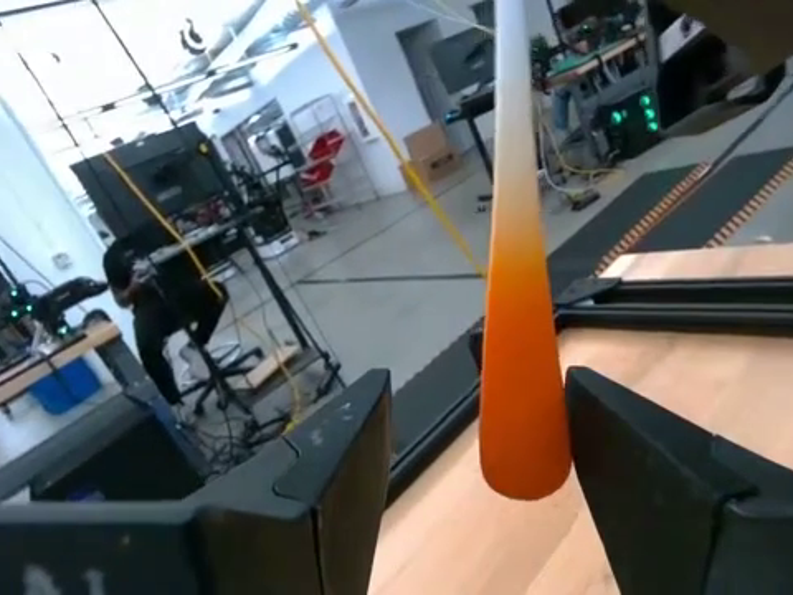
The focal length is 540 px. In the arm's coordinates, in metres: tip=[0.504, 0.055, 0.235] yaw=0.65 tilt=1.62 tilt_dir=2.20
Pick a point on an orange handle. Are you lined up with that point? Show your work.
Orange handle: at (527, 397)
Spot straight below the gripper: below the image
Gap right in the image ≈ 0.010 m
Gap up in the image ≈ -0.009 m (measured in the arm's xy plane; from this camera angle, the point appears above the landing spot)
Image right, in the arm's axes = (cos(yaw), sin(yaw)) = (cos(0.65), sin(0.65)) = (0.796, 0.605)
Image up, in the arm's axes = (-sin(yaw), cos(yaw)) = (-0.605, 0.796)
Move = gap right · image right + gap up · image up = 0.010 · (0.796, 0.605) + (-0.009) · (-0.605, 0.796) = (0.013, -0.001) m
New position = tip + move = (0.504, 0.055) + (0.013, -0.001) = (0.517, 0.054) m
Distance to move = √(0.013² + (-0.001)²) = 0.013 m
Lined up (within 0.02 m)? 0.013 < 0.02, so yes
